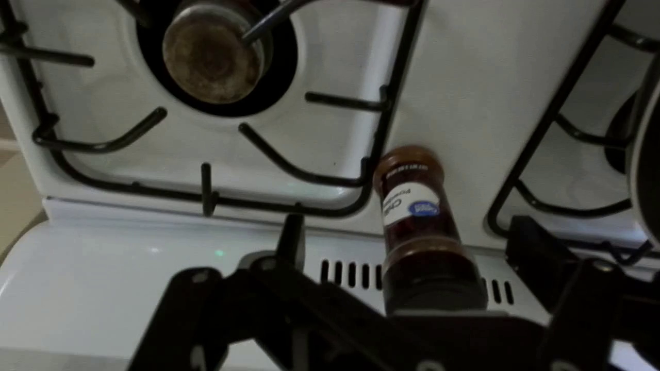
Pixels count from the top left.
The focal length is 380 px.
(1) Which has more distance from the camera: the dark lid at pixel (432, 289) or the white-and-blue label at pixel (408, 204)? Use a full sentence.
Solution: Between the dark lid at pixel (432, 289) and the white-and-blue label at pixel (408, 204), the one that lies farther from the camera is the white-and-blue label.
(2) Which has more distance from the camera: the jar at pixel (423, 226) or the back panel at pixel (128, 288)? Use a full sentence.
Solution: Between the jar at pixel (423, 226) and the back panel at pixel (128, 288), the one that lies farther from the camera is the back panel.
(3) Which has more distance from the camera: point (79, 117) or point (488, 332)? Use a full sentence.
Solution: Between point (79, 117) and point (488, 332), the one that lies farther from the camera is point (79, 117).
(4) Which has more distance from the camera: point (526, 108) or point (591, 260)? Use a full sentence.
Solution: Between point (526, 108) and point (591, 260), the one that lies farther from the camera is point (526, 108).
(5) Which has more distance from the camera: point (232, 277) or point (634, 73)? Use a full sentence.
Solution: Between point (232, 277) and point (634, 73), the one that lies farther from the camera is point (634, 73).
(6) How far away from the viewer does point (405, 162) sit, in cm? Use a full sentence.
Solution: Looking through the camera, point (405, 162) is about 25.0 cm away.
